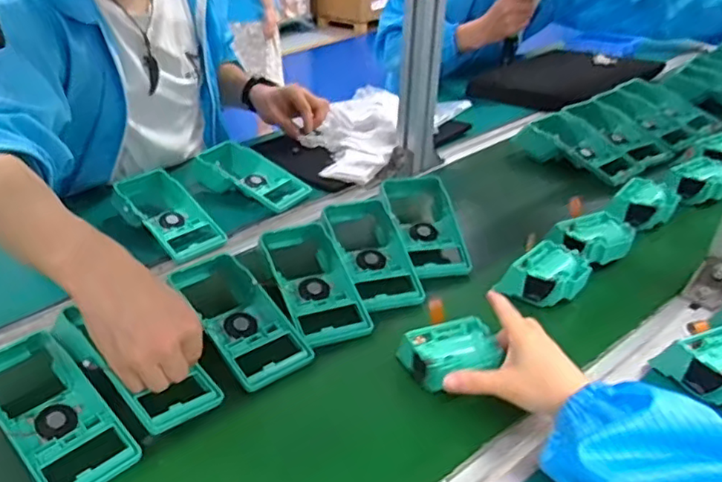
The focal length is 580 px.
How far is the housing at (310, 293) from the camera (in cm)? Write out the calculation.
Opposite edges: (284, 228), (343, 343)
Real size ~ 14.5 cm
Size in the image = sqrt((343 - 284)**2 + (343 - 228)**2) = 129 px
Distance = focal length * real size / size in the image = 580 * 14.5 / 129 = 65.2 cm
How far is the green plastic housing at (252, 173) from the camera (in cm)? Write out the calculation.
Opposite edges: (196, 157), (307, 198)
Real size ~ 17.9 cm
Size in the image = sqrt((307 - 196)**2 + (198 - 157)**2) = 118 px
Distance = focal length * real size / size in the image = 580 * 17.9 / 118 = 88.0 cm
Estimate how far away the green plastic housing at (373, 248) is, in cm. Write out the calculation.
Opposite edges: (348, 203), (401, 308)
Real size ~ 14.1 cm
Size in the image = sqrt((401 - 348)**2 + (308 - 203)**2) = 118 px
Distance = focal length * real size / size in the image = 580 * 14.1 / 118 = 69.3 cm
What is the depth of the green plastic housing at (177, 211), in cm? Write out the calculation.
Opposite edges: (128, 178), (205, 255)
Real size ~ 14.9 cm
Size in the image = sqrt((205 - 128)**2 + (255 - 178)**2) = 109 px
Distance = focal length * real size / size in the image = 580 * 14.9 / 109 = 79.3 cm
